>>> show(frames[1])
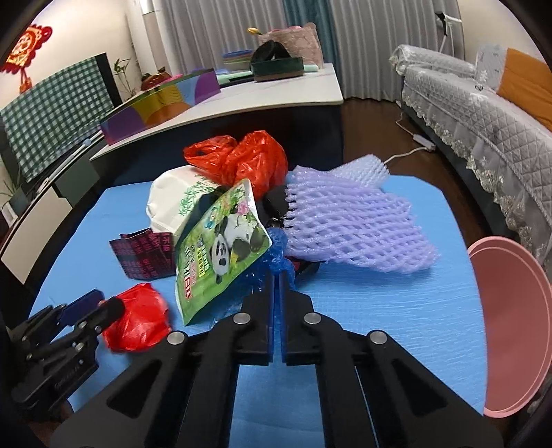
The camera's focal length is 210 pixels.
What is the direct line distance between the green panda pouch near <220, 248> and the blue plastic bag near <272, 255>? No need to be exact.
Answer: 42 mm
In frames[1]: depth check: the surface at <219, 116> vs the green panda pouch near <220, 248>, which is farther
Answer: the surface at <219, 116>
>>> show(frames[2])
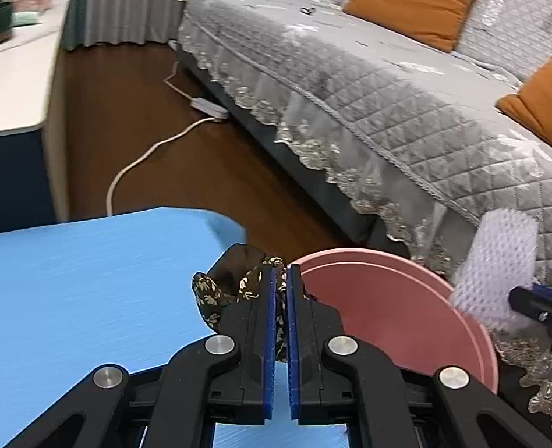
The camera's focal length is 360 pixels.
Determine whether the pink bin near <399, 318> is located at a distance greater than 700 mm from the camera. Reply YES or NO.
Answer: NO
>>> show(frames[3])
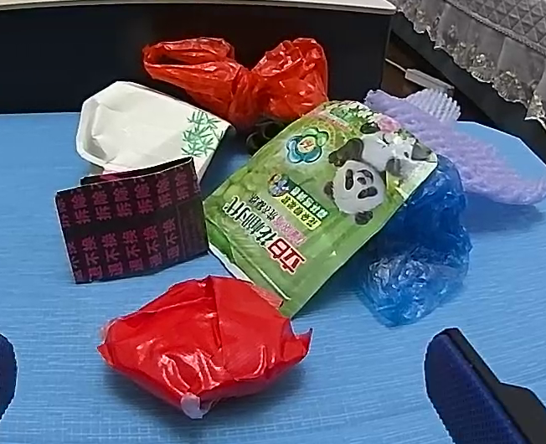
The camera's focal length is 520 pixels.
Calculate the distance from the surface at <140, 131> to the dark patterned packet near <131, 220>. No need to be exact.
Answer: 81 mm
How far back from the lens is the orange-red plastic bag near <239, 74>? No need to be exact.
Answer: 351 mm
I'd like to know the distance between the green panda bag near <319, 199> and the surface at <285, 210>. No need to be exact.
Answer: 19 mm
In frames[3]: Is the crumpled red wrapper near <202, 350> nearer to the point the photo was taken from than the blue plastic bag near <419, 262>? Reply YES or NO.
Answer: YES
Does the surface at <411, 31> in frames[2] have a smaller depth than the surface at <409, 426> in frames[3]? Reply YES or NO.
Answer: NO
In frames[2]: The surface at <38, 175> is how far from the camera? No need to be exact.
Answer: 249 mm
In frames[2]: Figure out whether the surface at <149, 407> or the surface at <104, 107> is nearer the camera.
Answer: the surface at <149, 407>
